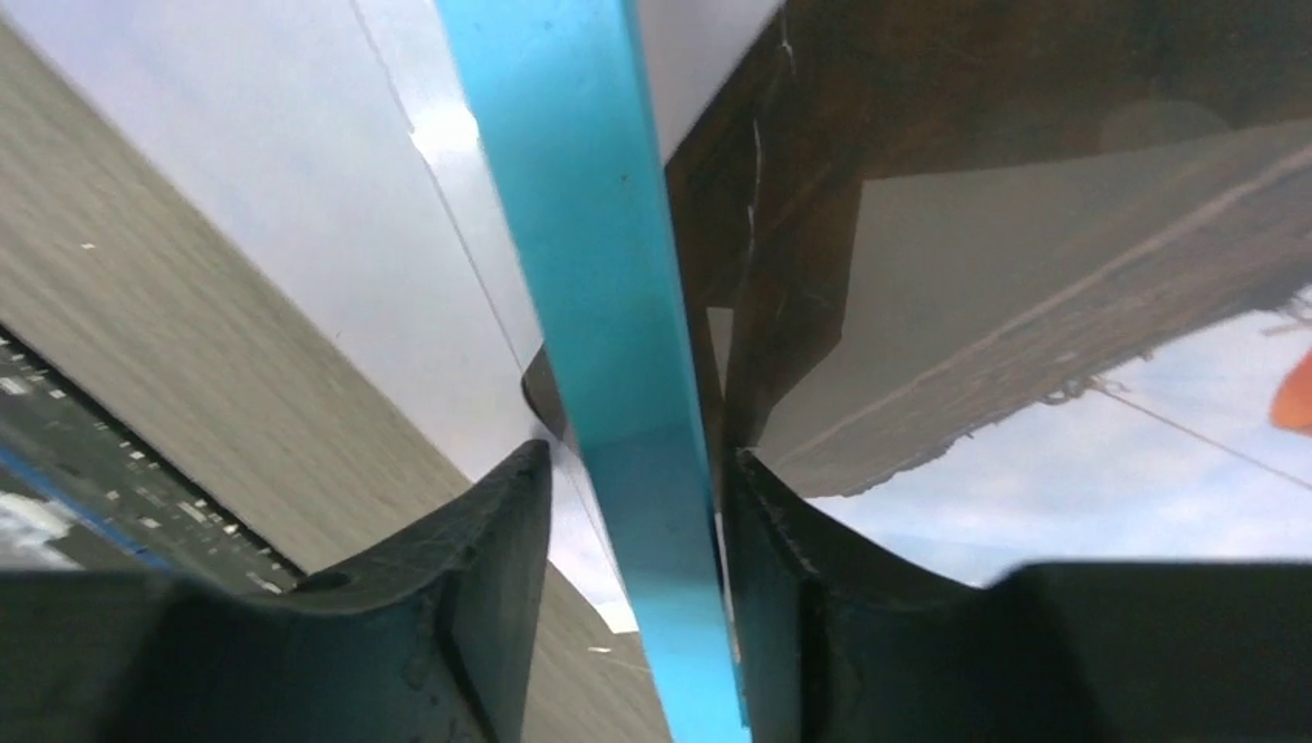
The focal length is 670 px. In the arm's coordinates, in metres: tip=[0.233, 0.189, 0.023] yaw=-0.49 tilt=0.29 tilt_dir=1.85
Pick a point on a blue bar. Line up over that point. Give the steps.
Blue bar: pixel (548, 53)
Spot straight below the gripper: (634, 460)
Offset right in the image ≈ -0.006 m
Offset up in the image ≈ 0.086 m
Image right, in the arm's axes = (cos(yaw), sin(yaw)) = (cos(-0.49), sin(-0.49)) = (0.882, -0.471)
Image up, in the arm's axes = (-sin(yaw), cos(yaw)) = (0.471, 0.882)
Move = offset right · image right + offset up · image up = -0.006 · (0.882, -0.471) + 0.086 · (0.471, 0.882) = (0.035, 0.079) m
Target = tip + move = (0.233, 0.189) + (0.035, 0.079) = (0.268, 0.268) m
Length of the move = √(0.035² + 0.079²) = 0.086 m
Lined up to begin with (within 0.02 m)? 0.086 ≥ 0.02, so no
